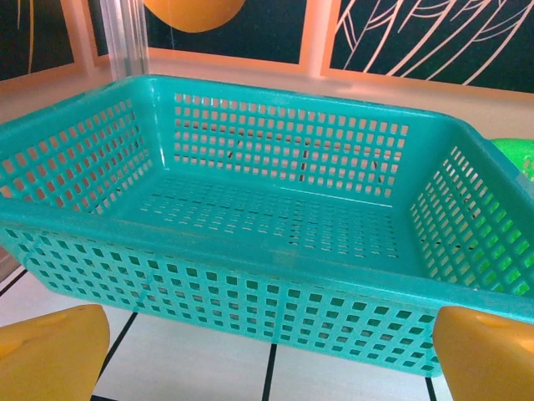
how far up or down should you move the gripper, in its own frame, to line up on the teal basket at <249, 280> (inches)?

down 1.3 in

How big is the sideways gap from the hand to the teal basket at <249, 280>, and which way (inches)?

left 0.4 in

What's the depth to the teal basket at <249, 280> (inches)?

approximately 6.4 in

